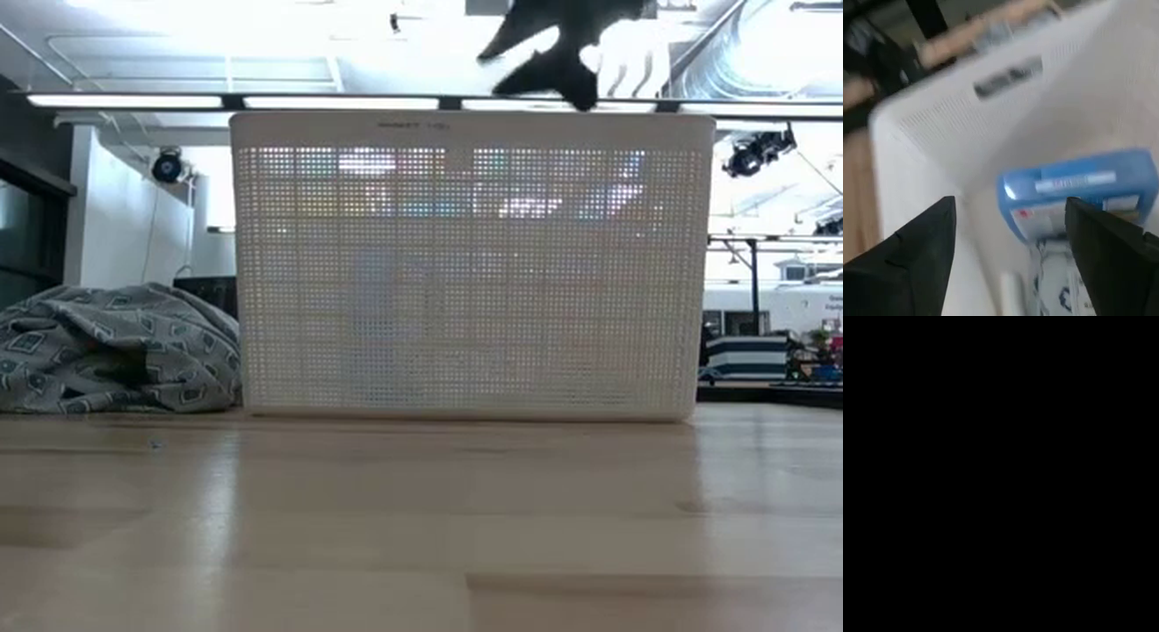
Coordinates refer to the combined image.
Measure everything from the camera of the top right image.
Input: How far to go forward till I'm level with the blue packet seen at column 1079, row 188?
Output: 5.6 inches
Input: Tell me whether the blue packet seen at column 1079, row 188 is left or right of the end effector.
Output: right
